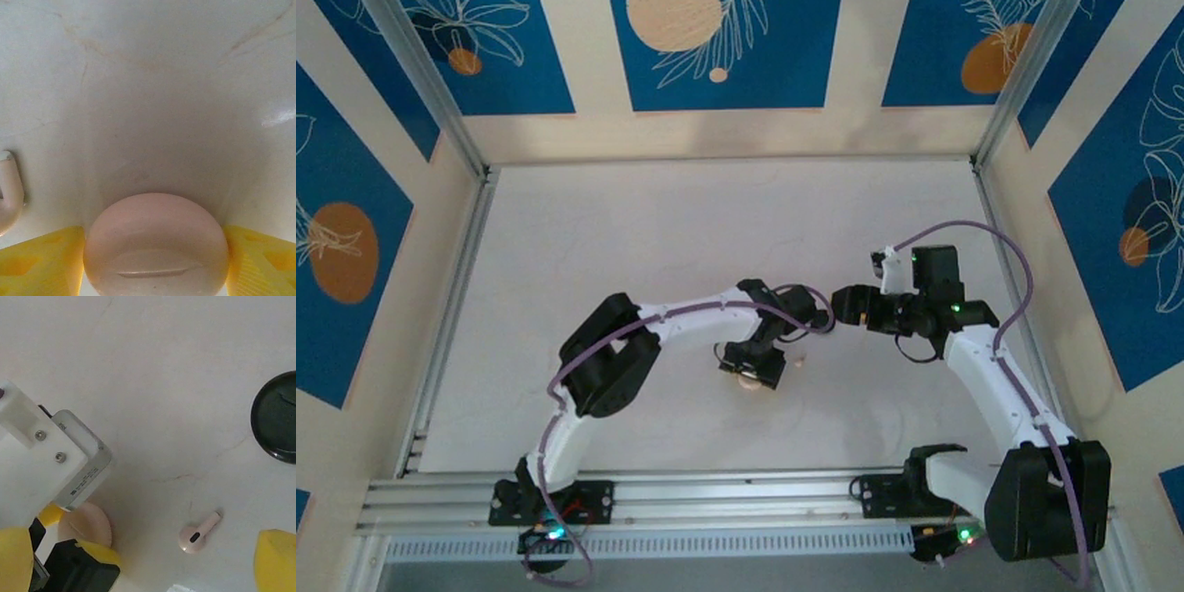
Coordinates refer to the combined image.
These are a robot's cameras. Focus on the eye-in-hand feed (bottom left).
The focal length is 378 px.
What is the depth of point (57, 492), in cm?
19.1
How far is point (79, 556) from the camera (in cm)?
21.4
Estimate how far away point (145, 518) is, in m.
0.264
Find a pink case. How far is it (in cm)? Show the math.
Pixel: (87, 524)
Edge pixels: (61, 520), (112, 526)
Size in pixels = √((112 - 61)² + (526 - 520)²) = 51 px
Actual size ≈ 3.9 cm
Distance = focal length × actual size / size in pixels = 378 × 3.9 / 51 = 28.9 cm
